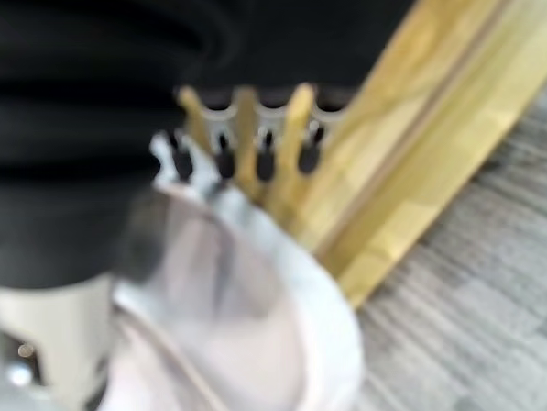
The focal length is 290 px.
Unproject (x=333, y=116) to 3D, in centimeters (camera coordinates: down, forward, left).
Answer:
(-3.6, 12.2, -2.4)

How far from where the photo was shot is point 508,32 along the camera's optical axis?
25.0 cm

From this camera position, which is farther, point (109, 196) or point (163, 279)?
point (163, 279)

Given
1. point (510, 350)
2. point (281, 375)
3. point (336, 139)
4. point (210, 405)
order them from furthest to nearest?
point (510, 350), point (336, 139), point (210, 405), point (281, 375)

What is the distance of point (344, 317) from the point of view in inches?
5.88

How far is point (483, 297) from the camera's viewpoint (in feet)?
1.22

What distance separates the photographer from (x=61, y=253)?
6.5cm

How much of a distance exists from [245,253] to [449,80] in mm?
216

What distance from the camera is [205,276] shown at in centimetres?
15.1

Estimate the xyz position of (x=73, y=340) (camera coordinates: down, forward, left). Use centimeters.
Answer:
(4.1, 8.2, 6.0)

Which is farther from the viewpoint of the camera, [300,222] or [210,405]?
[300,222]

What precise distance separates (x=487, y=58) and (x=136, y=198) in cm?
30.3

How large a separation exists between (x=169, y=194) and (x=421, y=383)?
1.433ft

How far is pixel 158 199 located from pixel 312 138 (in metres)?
0.08

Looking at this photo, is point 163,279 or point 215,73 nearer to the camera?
point 215,73

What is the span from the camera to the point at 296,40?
2.91 inches

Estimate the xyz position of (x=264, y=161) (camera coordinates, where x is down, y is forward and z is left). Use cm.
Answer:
(-2.3, 15.3, 0.5)

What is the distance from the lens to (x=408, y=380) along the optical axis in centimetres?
40.6

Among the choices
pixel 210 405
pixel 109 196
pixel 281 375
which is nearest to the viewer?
pixel 109 196

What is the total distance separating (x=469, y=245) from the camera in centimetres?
38.9

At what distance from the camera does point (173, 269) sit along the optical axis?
0.522 feet

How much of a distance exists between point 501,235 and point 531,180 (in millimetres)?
70

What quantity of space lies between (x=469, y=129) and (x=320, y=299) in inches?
8.82
